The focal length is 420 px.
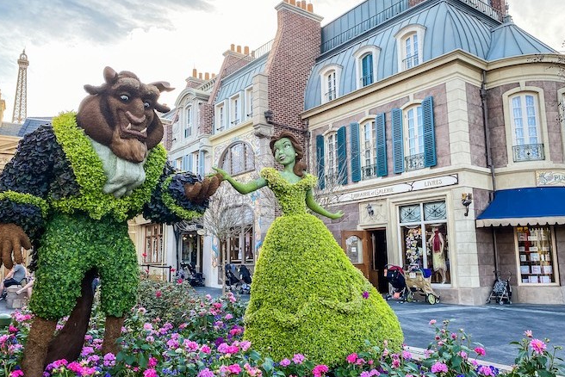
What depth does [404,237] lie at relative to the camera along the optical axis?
1354cm

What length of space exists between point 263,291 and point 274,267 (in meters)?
0.25

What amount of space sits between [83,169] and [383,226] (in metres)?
11.8

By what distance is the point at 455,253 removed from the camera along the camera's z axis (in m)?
11.8

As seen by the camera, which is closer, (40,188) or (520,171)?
(40,188)

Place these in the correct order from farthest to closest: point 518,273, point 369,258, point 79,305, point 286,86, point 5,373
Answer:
1. point 286,86
2. point 369,258
3. point 518,273
4. point 79,305
5. point 5,373

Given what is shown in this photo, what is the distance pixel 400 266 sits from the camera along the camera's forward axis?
13303 millimetres

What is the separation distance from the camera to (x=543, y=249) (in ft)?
39.7

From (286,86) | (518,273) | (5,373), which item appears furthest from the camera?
(286,86)

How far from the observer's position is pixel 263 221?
16.6 meters

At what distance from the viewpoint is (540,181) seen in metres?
12.0

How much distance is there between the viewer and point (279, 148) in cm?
475

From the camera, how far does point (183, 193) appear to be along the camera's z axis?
157 inches

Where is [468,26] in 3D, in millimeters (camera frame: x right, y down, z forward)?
(6011, -5230, 13512)

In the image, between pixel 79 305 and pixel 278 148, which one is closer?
pixel 79 305

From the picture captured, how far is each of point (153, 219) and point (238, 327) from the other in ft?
5.84

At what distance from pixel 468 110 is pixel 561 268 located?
17.3ft

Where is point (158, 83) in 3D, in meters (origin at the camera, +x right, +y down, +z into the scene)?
(-1.13, -0.95, 3.84)

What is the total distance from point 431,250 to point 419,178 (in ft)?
7.28

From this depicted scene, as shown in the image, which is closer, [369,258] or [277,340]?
[277,340]

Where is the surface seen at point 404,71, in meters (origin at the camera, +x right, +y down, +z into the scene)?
(3.87, -3.73, 13.33)

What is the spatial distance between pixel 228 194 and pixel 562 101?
12277mm

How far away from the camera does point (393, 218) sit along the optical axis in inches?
537
